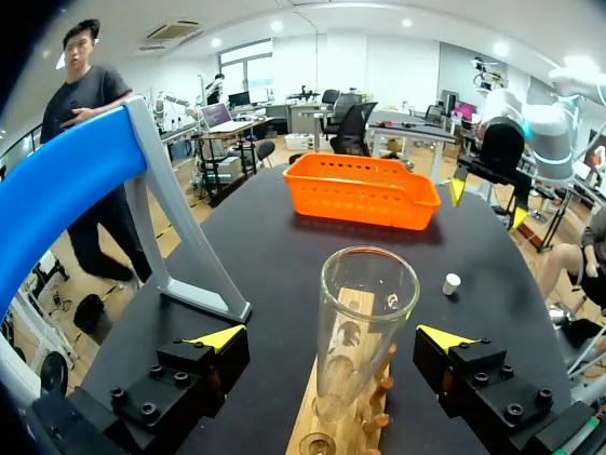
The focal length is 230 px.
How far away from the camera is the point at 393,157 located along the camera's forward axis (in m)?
2.401

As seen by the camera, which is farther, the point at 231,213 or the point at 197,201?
the point at 197,201

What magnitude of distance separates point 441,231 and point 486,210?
22.5 cm

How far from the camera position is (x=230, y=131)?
1.687 meters

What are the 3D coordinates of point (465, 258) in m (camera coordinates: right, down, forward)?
(0.281, 0.051, 0.325)

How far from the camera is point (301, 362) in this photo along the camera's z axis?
0.217 metres

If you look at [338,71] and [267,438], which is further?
[338,71]

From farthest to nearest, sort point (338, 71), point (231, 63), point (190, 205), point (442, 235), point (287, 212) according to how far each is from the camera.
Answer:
point (231, 63) → point (338, 71) → point (190, 205) → point (287, 212) → point (442, 235)

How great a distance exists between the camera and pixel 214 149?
8.470ft

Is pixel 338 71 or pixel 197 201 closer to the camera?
pixel 197 201

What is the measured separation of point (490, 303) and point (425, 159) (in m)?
3.692

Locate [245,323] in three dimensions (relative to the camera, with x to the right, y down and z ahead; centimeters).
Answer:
(-7.4, 11.8, 26.4)

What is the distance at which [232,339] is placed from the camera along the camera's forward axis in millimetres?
87

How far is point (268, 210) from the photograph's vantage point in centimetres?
49.0

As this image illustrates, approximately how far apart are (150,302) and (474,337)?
0.471 metres

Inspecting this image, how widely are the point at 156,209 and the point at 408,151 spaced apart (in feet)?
10.282

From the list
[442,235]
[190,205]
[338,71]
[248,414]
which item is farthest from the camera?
[338,71]

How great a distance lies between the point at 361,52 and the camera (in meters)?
3.700

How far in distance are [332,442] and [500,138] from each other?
39.7 cm

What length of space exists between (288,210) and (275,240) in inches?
4.01

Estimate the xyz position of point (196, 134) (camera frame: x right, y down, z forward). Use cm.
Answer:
(-96.5, -83.2, 176.9)

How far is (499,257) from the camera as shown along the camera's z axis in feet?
1.038

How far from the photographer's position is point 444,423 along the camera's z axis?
0.428 ft
